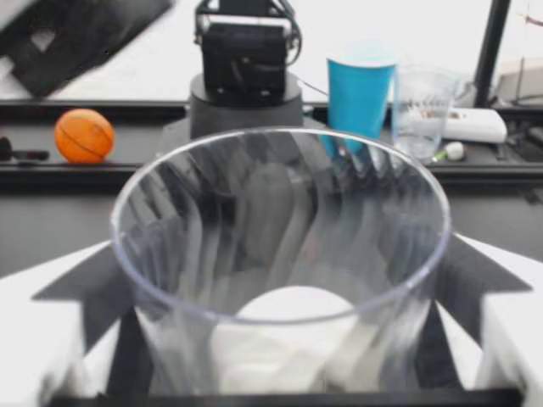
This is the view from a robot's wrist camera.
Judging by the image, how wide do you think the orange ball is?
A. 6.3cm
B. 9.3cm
A
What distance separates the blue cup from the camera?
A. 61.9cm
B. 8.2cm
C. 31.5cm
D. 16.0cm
A
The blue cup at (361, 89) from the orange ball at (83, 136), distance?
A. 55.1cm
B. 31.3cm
B
